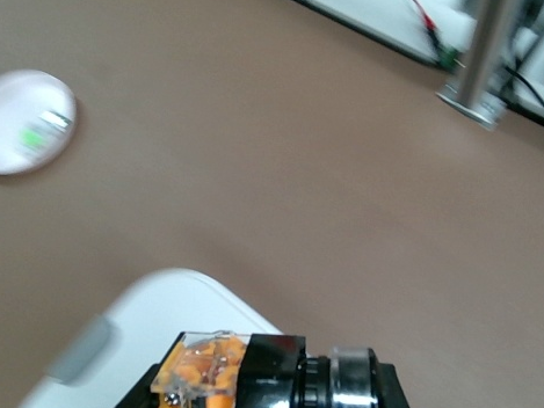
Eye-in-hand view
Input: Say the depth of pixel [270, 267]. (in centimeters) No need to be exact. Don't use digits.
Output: fifty-eight centimetres
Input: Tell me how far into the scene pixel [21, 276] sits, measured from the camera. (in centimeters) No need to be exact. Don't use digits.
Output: sixty-five centimetres
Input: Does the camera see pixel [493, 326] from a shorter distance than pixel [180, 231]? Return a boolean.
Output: true
